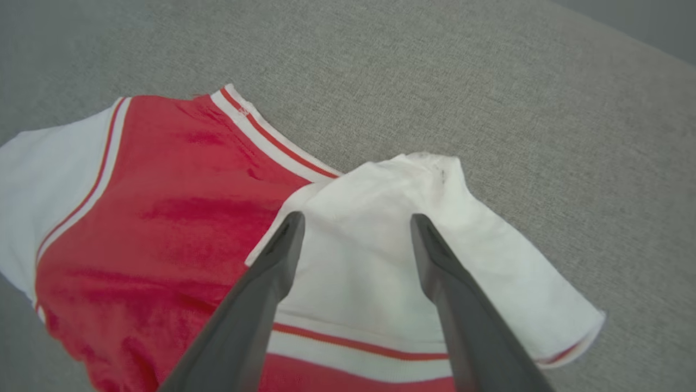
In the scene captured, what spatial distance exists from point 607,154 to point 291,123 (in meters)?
0.188

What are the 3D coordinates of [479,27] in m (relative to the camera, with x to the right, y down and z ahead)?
(0.090, -0.114, 0.177)

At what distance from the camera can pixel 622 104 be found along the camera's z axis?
0.518ft

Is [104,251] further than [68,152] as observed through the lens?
No

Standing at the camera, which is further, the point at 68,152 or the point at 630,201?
the point at 68,152

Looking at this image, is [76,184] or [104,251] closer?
[104,251]

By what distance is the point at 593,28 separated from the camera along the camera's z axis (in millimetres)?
179

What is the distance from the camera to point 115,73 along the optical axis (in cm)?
18.8

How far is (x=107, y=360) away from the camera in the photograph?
12.7cm

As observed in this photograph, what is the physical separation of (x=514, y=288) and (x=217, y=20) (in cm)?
24.6

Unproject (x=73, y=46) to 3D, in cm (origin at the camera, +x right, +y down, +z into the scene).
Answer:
(-21.9, -11.9, 20.0)

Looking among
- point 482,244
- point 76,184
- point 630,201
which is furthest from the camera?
point 76,184

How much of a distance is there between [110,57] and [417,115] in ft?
0.751

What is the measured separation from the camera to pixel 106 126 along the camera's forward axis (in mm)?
176

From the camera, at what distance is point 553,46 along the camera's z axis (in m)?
0.172

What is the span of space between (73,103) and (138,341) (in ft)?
0.600

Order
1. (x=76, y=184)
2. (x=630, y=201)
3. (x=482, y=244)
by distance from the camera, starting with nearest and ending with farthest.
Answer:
(x=482, y=244), (x=630, y=201), (x=76, y=184)

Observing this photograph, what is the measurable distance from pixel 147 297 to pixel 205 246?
0.037 meters

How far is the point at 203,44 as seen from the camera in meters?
0.184

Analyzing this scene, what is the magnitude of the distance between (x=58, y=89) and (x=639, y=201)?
0.398 metres

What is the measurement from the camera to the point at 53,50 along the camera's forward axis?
202 mm

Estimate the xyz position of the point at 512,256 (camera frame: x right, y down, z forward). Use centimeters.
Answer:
(7.4, 2.7, 11.7)

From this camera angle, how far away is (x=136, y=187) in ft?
0.503
